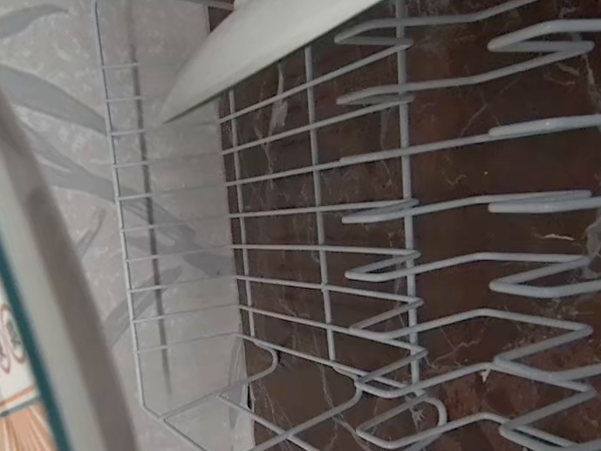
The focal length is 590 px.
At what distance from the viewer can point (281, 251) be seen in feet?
1.647

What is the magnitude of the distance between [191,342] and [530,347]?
13.96 inches

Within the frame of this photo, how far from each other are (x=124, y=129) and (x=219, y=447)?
12.69 inches

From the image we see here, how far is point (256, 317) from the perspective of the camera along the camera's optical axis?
1.801 feet

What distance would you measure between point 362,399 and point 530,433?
0.130 m

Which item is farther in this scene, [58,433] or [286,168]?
[286,168]

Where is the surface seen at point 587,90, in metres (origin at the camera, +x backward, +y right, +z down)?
(-0.292, 0.117, -0.051)

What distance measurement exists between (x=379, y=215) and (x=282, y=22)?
237mm

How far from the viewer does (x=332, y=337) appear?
452mm

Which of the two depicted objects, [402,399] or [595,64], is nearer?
[595,64]

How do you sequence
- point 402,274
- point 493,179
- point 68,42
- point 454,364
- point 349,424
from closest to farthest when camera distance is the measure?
point 493,179
point 454,364
point 402,274
point 349,424
point 68,42

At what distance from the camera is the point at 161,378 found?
1.872 ft

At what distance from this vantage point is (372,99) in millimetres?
397

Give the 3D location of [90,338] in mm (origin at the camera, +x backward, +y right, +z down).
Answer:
(-56, -21, 11)

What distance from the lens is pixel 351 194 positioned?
16.67 inches

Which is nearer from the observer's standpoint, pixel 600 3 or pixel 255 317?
pixel 600 3

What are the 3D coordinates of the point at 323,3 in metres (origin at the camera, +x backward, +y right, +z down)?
(-0.163, 0.004, -0.052)

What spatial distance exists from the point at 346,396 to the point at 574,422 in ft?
0.564

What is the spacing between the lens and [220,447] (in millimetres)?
602

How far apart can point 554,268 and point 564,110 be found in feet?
0.218

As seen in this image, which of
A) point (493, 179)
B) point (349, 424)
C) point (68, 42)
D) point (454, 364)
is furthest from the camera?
point (68, 42)

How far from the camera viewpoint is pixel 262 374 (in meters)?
0.526

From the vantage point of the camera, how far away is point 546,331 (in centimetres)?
31.4
